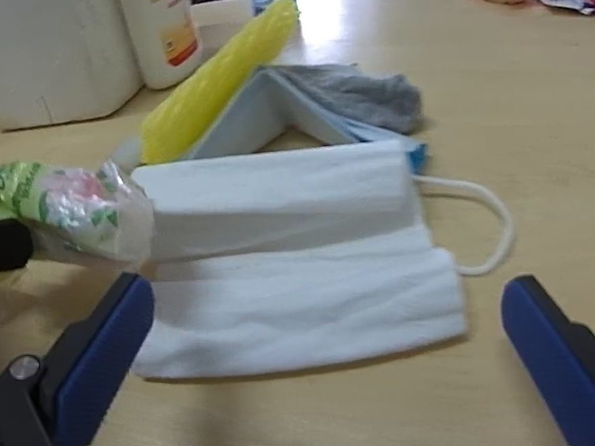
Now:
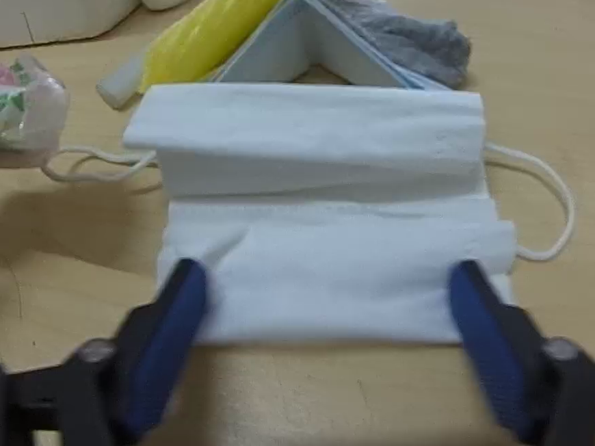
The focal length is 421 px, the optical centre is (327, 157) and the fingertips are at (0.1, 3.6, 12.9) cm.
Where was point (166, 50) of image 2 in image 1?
[154, 127]
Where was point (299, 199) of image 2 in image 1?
[256, 250]
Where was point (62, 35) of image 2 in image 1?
[77, 115]
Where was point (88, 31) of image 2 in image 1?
[99, 111]
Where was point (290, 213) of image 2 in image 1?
[246, 263]
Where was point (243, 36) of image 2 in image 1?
[216, 111]
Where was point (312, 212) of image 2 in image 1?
[265, 260]
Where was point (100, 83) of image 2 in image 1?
[110, 156]
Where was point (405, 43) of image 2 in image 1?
[360, 99]
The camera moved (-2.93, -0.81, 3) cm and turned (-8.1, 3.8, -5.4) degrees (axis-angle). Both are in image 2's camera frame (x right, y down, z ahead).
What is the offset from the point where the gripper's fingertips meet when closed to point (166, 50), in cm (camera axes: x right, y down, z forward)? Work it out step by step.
In image 1: (154, 127)
Lens distortion: significant, but it mostly cancels in the depth
With the camera's turn undone = (154, 127) rotated by (8.1, -3.8, 5.4) degrees = (123, 46)
Shift in x = 123 - 166 = -43 px
Pixels from centre = 123 - 327 = -204 px
Depth = (focal length · move right - pixels from centre · move ahead) / shift = (421 · (-2.93) - (-204) · 3) / (-43) = (-1233.53 - (-612)) / (-43) = -621.53 / (-43) = 14.5 cm
Right of the camera ≈ -6.0 cm
Down from the camera ≈ -4.0 cm
Offset = (right, down, depth) - fingertips = (-6.0, -4.0, 14.5) - (0.1, 3.6, 12.9) = (-6.1, -7.6, 1.6) cm
Would the fingertips close on that exact spot? no
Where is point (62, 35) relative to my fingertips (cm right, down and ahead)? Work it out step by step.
In image 1: (77, 115)
Lens distortion: too large to triangulate
Depth by eye ≈ 24.1 cm
Right of the camera ≈ -18.4 cm
Down from the camera ≈ -8.5 cm
Offset = (right, down, depth) - fingertips = (-18.4, -8.5, 24.1) - (0.1, 3.6, 12.9) = (-18.5, -12.1, 11.2) cm
Would the fingertips close on that exact spot? no
